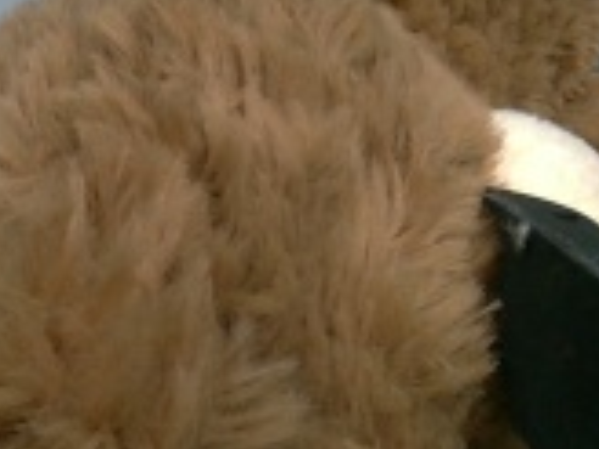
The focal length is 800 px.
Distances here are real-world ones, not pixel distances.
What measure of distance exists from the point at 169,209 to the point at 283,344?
17mm

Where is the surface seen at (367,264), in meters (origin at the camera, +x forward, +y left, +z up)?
(0.084, -0.007, -0.004)

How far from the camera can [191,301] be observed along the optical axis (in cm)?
7.5

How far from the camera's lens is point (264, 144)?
0.082 meters

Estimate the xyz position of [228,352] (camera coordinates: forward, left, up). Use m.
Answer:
(0.076, 0.007, -0.012)

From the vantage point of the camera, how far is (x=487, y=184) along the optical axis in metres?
0.099

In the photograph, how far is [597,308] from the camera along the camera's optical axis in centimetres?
8.0

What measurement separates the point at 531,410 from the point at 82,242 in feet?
0.165

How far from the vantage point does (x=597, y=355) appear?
0.080 meters

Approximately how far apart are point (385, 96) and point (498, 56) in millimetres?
80

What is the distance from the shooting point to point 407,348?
3.32 inches

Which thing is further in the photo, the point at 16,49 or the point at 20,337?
the point at 16,49

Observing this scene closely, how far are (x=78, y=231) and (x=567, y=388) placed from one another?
0.165ft

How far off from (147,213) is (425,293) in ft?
0.101

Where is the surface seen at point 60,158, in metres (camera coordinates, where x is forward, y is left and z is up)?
(0.077, 0.024, 0.007)

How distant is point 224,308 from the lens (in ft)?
0.253

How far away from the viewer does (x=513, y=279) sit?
0.093 metres

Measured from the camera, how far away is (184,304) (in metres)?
0.074

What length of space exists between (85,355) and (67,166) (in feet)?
0.063
